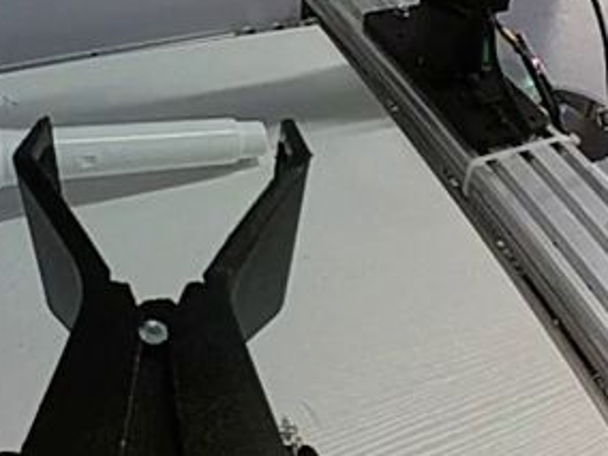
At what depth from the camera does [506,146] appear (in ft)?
1.703

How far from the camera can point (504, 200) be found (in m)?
0.482

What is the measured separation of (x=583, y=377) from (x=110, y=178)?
0.331 meters

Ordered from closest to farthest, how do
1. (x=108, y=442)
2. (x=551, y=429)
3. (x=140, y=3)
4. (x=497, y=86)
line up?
(x=108, y=442), (x=551, y=429), (x=497, y=86), (x=140, y=3)

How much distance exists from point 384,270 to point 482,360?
8.5 cm

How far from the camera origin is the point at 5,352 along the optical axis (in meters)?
0.379

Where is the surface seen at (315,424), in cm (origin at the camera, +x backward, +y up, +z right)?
(-36.6, -10.0, 0.8)

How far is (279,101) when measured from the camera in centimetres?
56.8

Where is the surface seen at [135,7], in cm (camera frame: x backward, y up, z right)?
(-63.6, 20.3, -15.3)

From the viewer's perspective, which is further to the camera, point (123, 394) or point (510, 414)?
point (510, 414)

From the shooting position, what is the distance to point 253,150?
1.673ft

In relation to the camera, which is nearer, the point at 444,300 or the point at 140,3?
the point at 444,300

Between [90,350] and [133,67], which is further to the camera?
[133,67]

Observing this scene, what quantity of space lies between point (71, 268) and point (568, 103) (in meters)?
0.536

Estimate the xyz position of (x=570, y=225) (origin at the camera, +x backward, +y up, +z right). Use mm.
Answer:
(-464, -3, 176)

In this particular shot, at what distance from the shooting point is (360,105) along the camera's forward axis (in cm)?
57.1

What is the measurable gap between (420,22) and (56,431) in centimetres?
52.1

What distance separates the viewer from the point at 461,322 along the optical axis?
42.1 cm

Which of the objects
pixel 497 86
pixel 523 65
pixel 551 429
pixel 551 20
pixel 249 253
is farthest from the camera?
pixel 551 20

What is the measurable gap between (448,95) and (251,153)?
164 mm

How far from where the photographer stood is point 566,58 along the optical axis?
62.3 cm

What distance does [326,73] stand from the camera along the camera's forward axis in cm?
60.1
